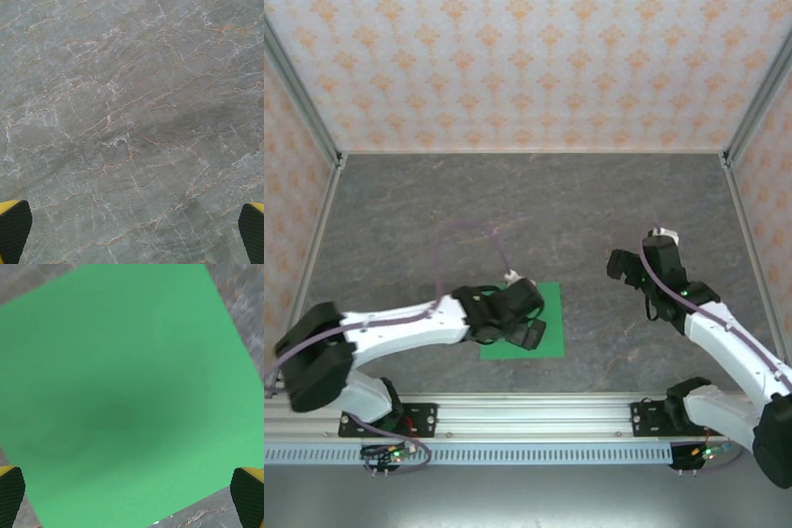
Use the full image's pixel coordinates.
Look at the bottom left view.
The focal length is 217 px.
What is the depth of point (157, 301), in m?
0.154
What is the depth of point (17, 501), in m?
0.090
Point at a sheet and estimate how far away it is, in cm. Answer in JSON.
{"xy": [116, 396], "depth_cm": 15.5}
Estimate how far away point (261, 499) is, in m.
0.074
